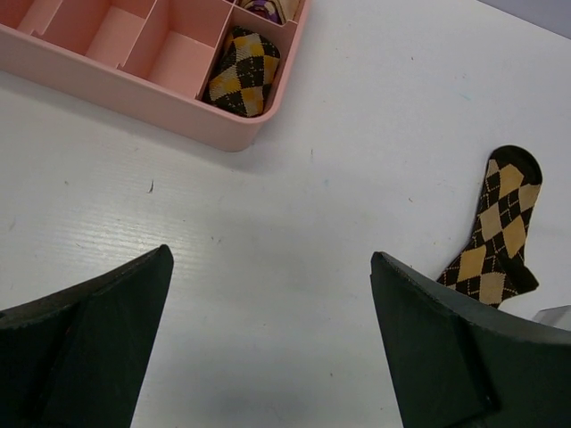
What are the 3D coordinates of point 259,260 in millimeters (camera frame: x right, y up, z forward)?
(-24, -42, 333)

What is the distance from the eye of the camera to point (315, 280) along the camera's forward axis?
0.345 m

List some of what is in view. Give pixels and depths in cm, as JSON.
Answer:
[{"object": "pink tray", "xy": [161, 115], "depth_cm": 30.2}]

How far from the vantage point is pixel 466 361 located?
7.2 cm

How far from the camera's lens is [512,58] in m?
0.504

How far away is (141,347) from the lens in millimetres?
119

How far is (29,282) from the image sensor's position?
277mm

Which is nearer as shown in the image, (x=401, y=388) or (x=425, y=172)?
(x=401, y=388)

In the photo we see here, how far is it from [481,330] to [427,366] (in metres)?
0.028

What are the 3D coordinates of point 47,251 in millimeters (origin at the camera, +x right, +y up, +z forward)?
(-195, -29, 285)

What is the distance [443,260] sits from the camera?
1.290 feet

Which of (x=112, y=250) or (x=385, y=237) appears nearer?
(x=112, y=250)

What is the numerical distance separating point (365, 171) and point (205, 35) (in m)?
0.221

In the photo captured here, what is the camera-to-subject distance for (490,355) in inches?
2.51

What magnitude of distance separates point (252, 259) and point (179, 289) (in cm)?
7.0

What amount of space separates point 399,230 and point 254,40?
0.243 m

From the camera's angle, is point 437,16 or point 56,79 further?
point 437,16

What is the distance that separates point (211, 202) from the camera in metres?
0.333
